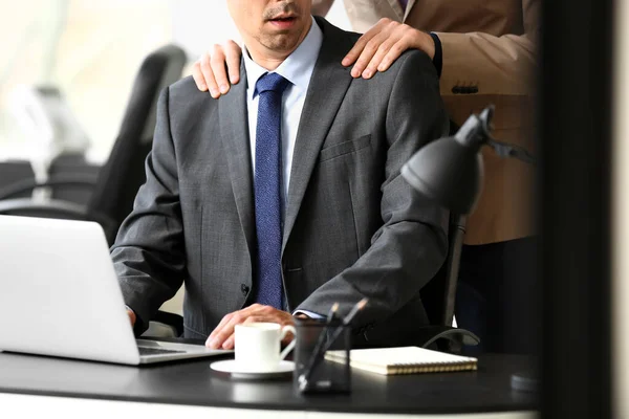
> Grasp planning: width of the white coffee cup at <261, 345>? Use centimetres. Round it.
8
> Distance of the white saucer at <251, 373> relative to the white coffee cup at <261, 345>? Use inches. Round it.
2
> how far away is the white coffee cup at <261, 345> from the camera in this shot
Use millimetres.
2222
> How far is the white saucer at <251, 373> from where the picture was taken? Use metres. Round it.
2.20
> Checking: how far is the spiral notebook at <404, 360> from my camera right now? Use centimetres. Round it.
226
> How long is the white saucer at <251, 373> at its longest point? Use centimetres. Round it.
13
